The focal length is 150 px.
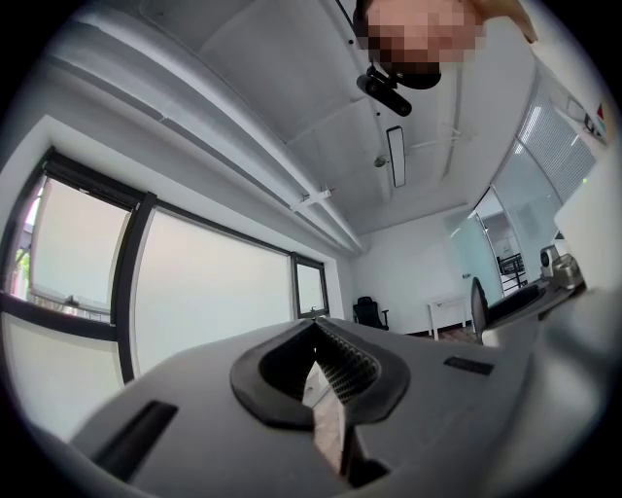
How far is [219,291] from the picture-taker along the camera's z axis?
1.07 metres

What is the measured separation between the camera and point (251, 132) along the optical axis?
2.212ft

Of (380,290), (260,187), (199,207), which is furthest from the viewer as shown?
(380,290)

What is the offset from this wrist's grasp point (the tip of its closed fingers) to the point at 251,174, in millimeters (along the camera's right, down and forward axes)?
(-453, -594, 852)

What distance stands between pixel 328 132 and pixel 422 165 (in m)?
2.11

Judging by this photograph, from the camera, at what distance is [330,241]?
2403mm

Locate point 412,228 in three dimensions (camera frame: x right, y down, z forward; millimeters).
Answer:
(2252, -460, 2913)

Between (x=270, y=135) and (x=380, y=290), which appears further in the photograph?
(x=380, y=290)

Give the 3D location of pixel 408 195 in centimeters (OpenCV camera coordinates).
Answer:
(236.2, -131.4, 311.0)

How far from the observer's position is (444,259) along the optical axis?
241.9 centimetres

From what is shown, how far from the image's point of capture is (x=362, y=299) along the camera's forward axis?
297.1cm

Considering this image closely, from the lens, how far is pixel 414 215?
9.681 feet

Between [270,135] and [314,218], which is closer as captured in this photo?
[270,135]

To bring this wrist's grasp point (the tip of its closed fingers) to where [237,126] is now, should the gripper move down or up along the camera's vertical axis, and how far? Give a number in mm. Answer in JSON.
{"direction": "up", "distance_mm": 812}

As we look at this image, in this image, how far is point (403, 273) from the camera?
2786mm

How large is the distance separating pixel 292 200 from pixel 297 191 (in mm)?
104

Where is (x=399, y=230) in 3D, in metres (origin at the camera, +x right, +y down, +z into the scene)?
(2.000, -0.423, 3.051)

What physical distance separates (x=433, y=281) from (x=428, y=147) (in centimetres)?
249.4

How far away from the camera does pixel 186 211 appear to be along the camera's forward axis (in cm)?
91.5

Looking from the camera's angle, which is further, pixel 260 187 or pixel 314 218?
pixel 314 218

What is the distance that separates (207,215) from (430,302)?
11.997ft

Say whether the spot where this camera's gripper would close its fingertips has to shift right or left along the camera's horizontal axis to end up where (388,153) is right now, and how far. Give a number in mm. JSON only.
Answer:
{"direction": "right", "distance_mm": 1305}

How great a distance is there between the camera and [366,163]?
7.704 feet

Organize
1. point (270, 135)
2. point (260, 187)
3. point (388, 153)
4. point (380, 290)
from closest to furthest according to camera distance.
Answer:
point (270, 135), point (260, 187), point (388, 153), point (380, 290)

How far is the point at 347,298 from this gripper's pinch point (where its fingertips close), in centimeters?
283.6

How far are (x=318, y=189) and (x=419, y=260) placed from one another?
2749 millimetres

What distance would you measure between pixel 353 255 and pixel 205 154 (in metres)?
3.19
